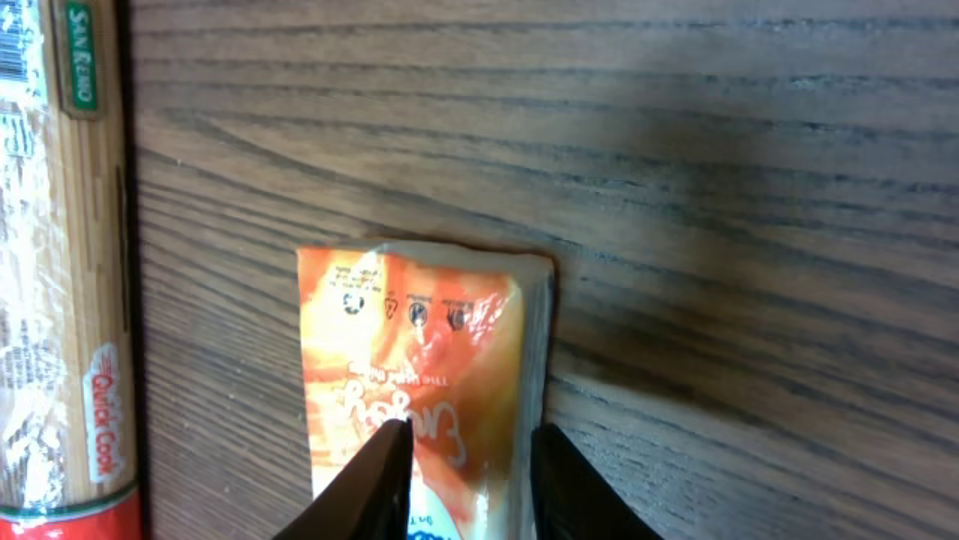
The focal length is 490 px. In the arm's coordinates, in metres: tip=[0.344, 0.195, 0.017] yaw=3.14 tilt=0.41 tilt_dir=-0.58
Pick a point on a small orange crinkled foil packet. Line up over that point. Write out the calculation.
Small orange crinkled foil packet: pixel (424, 314)
Where the gripper would land: (476, 442)
Offset right in the picture ≈ -0.012 m
Offset up in the picture ≈ 0.025 m
Picture right, in the arm's axes = (cos(yaw), sin(yaw)) = (cos(3.14), sin(3.14)) = (-1.000, 0.002)
Picture up, in the arm's axes = (-sin(yaw), cos(yaw)) = (-0.002, -1.000)
Move = offset right · picture right + offset up · picture up = -0.012 · (-1.000, 0.002) + 0.025 · (-0.002, -1.000) = (0.012, -0.025) m
Goal = tip + move = (0.344, 0.195) + (0.012, -0.025) = (0.356, 0.170) m
Length of the move = √(0.012² + (-0.025)²) = 0.028 m
Lined up before moving (within 0.02 m)? 0.028 ≥ 0.02, so no
